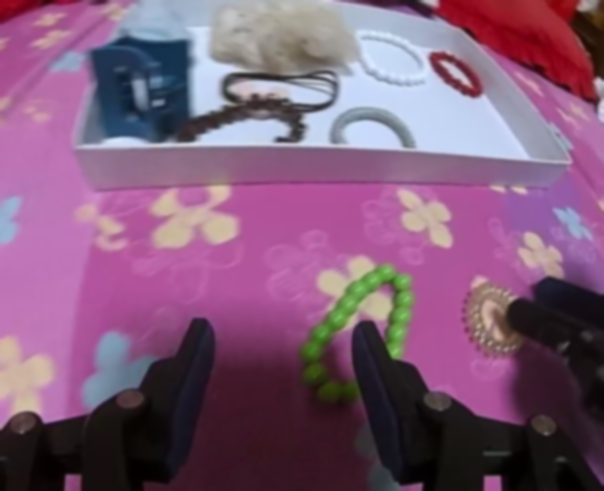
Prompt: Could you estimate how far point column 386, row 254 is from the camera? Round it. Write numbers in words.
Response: seven inches

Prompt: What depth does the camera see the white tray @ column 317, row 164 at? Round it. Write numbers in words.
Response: eight inches

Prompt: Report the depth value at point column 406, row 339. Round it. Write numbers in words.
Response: six inches

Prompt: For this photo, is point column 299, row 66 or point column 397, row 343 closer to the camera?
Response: point column 397, row 343

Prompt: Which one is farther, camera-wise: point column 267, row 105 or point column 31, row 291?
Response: point column 267, row 105

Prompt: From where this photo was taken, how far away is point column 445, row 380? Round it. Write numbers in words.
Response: six inches

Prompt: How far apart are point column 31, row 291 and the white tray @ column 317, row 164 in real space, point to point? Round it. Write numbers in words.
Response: six inches

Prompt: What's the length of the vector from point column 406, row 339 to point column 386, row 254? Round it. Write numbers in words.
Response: two inches

